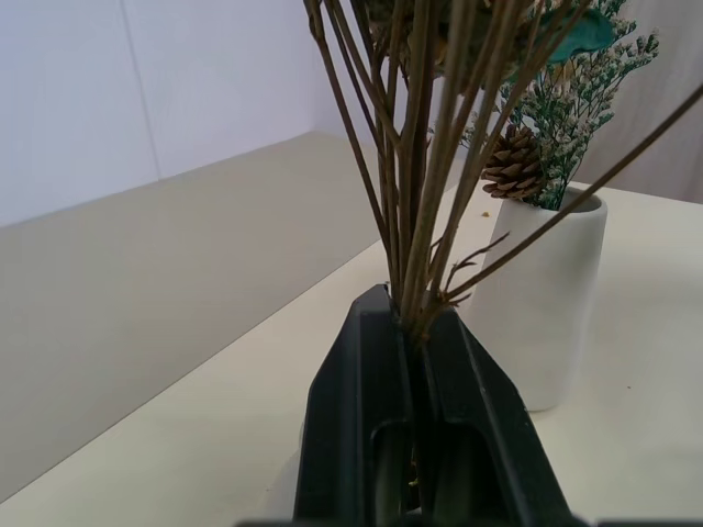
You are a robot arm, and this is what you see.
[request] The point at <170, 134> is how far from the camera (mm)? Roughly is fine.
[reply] 664 mm
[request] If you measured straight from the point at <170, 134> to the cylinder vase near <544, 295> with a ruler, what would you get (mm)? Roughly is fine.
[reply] 609 mm
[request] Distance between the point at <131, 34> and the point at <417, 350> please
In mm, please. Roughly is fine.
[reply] 676 mm
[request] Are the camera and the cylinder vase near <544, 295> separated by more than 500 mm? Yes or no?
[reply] no
